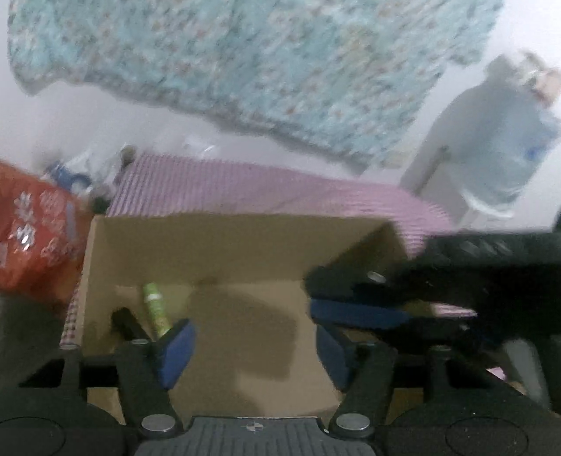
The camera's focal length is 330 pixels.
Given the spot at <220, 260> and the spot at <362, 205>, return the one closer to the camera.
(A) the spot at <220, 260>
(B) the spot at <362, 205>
A
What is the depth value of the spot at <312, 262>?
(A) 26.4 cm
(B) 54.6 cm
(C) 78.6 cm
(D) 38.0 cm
D
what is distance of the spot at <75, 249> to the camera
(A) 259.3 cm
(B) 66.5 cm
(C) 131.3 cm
B
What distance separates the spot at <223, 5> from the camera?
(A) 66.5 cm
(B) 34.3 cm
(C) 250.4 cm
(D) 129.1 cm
A
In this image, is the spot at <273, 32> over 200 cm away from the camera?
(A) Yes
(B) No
B
